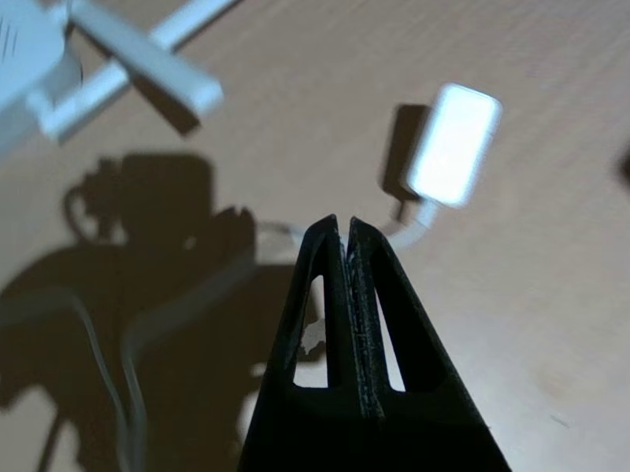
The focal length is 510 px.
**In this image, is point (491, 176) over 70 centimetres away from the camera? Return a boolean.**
false

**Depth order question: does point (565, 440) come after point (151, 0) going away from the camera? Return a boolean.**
false

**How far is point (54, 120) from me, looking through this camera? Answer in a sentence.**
The camera is 28.5 centimetres from point (54, 120).

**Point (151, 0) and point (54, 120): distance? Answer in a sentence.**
I'd say 9.4 centimetres.

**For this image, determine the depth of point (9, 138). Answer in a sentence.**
It's about 28.3 centimetres away.

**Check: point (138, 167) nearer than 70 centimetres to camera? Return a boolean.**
true

